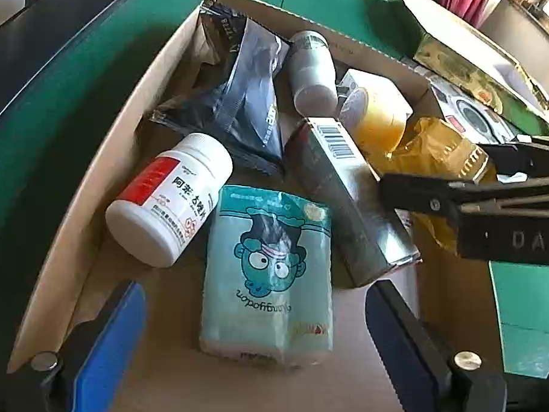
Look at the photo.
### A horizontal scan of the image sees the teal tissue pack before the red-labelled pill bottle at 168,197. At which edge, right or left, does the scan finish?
left

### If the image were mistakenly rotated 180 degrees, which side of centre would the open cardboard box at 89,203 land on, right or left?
right

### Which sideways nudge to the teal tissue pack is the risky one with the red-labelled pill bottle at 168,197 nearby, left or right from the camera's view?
left

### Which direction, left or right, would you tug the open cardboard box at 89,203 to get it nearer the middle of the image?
right

